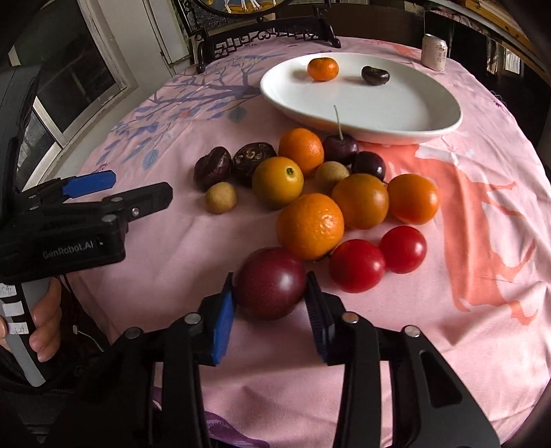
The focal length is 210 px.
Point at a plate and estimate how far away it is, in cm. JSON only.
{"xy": [430, 114], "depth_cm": 17.6}
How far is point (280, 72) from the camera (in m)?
0.244
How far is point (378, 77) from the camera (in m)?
0.208
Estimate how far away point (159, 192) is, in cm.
11.9
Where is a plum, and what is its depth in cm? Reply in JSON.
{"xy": [270, 283], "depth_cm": 9.7}
